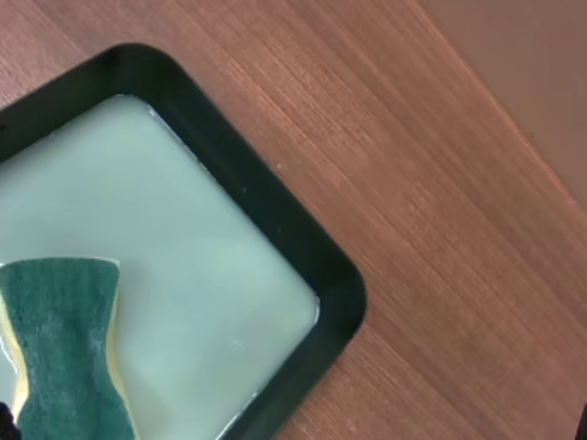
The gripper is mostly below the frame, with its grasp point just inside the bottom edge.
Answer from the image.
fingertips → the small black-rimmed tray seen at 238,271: 21.5 cm.
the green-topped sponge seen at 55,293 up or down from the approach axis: Down.
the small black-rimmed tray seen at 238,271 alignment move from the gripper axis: 3.3 cm to the left and 8.1 cm down.
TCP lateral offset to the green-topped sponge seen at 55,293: 10.2 cm to the left.
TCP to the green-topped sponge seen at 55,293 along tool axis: 12.7 cm.
